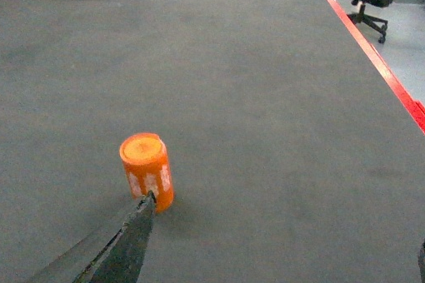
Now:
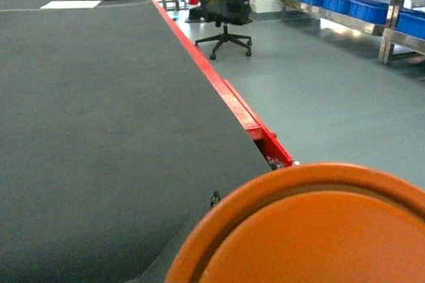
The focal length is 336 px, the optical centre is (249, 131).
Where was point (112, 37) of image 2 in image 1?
[276, 16]
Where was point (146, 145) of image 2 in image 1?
[340, 184]
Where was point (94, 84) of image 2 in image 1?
[266, 77]
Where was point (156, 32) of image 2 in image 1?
[321, 16]
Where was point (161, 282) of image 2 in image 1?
on the gripper
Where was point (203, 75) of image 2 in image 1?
[390, 89]
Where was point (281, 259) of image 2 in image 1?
out of view
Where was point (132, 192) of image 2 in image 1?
[335, 258]
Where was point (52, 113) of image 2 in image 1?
[227, 109]
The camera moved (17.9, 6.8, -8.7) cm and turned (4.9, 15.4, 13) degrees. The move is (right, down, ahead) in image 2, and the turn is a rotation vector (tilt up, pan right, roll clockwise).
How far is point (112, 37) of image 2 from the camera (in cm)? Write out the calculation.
Same point in image 1: (276, 16)
Lens distortion: small
With the camera's turn undone = (276, 16) rotated by (-4.9, -15.4, -13) degrees = (162, 52)
Shift in x = 162 - 112 = 50 px
Pixels from centre = 162 - 249 = -87 px
Depth = (focal length * move right - pixels from centre * move ahead) / shift = (336 * 17.9 - (-87) * (-8.7)) / 50 = (6014.4 - 756.9) / 50 = 5257.5 / 50 = 105.2 cm
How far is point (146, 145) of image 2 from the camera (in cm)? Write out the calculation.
Same point in image 1: (340, 184)
Lens distortion: small
With the camera's turn undone = (340, 184) rotated by (-4.9, -15.4, -13) degrees = (261, 200)
Shift in x = 261 - 146 = 115 px
Pixels from centre = 261 - 249 = 12 px
Depth = (focal length * move right - pixels from centre * move ahead) / shift = (336 * 17.9 - 12 * (-8.7)) / 115 = (6014.4 - (-104.4)) / 115 = 6118.8 / 115 = 53.2 cm
